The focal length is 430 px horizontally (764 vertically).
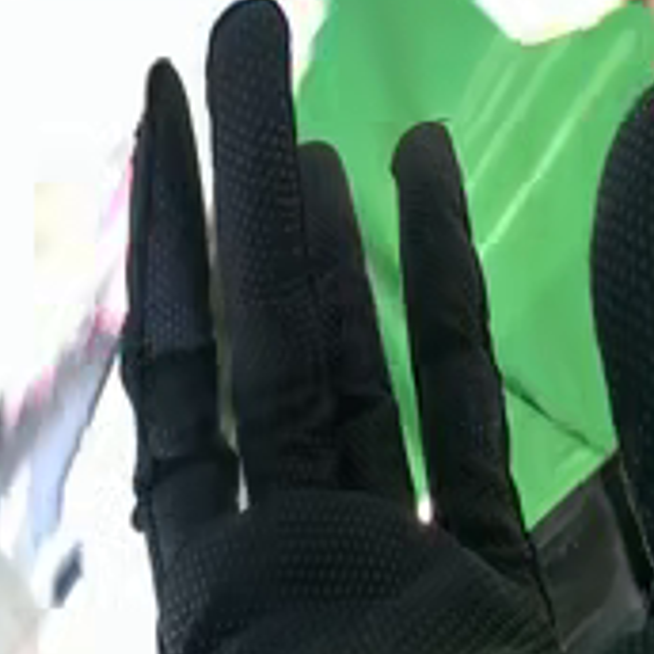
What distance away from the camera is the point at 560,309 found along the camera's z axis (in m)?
1.098

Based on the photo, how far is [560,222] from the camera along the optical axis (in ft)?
3.483

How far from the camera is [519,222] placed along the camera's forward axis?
3.585 ft

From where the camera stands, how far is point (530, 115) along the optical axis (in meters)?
1.027

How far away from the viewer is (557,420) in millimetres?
1158

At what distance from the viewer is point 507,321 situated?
3.760 ft

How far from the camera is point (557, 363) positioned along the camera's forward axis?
112.4 cm
